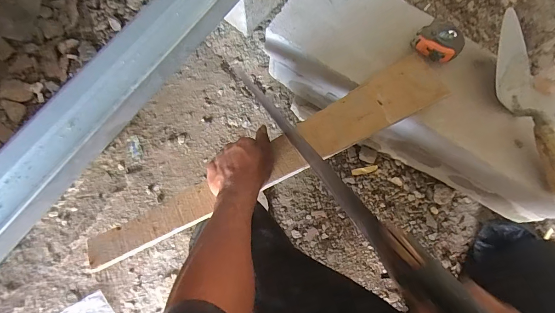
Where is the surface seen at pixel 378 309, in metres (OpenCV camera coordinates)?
(0.128, 0.193, 0.389)

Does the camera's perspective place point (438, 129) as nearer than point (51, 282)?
Yes

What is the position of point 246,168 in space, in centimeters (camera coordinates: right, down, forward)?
(-4.1, 1.6, 40.9)

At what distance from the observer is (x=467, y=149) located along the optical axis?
1.642 ft

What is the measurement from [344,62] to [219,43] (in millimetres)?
340

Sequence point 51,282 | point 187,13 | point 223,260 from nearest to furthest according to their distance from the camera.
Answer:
point 223,260, point 187,13, point 51,282

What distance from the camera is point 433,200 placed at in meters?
0.70

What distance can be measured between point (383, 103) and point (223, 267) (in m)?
0.36

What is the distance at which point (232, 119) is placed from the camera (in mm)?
715

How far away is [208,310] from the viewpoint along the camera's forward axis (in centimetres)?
23.1

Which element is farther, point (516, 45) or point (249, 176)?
point (516, 45)

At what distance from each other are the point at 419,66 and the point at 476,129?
5.51 inches

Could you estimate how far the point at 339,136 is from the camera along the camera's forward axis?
0.48 metres

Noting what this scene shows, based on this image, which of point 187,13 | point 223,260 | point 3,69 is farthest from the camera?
point 3,69

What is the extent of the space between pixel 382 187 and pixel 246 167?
41.5 centimetres

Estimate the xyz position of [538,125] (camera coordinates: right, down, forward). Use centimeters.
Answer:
(41.0, -4.8, 48.1)

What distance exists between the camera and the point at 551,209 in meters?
0.51

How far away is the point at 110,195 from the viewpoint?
0.67m

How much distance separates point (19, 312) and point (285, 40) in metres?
0.74

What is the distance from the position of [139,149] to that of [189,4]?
1.259ft

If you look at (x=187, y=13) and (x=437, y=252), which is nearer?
(x=187, y=13)

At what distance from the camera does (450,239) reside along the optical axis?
2.283 feet

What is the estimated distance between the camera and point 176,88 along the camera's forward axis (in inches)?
28.58
